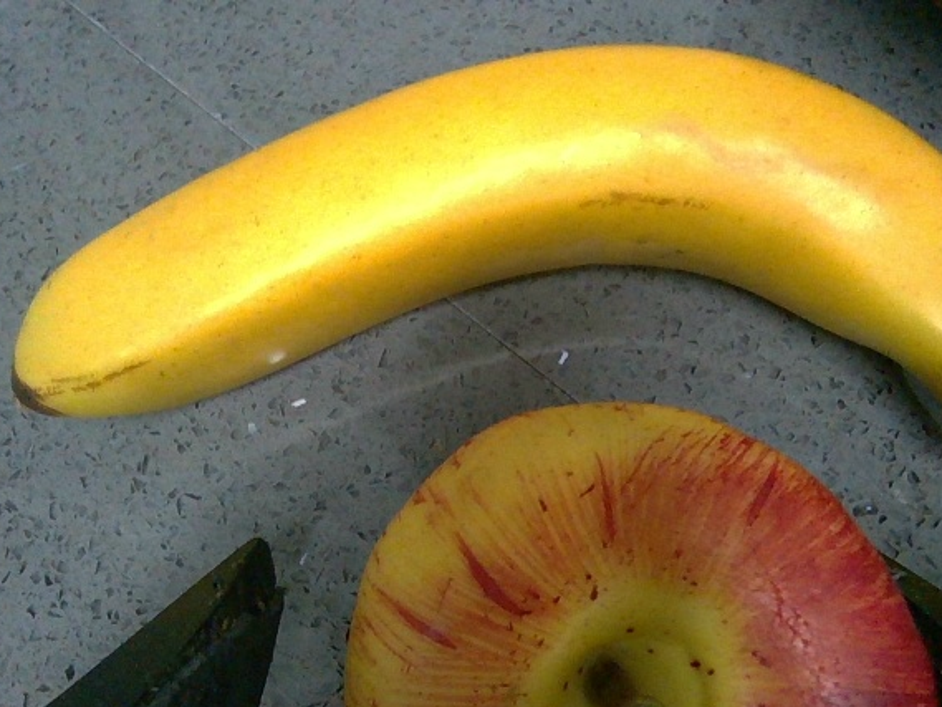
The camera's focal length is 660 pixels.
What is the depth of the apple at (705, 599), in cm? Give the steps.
Real size: about 5.8 cm
Edge pixels: (358, 599), (903, 599)
Apparent size = 903 - 358 = 545 px
Depth = focal length * real size / apparent size = 660 * 5.8 / 545 = 7.0 cm
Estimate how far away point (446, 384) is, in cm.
14.3
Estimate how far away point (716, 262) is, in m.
0.125
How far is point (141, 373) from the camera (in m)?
0.121
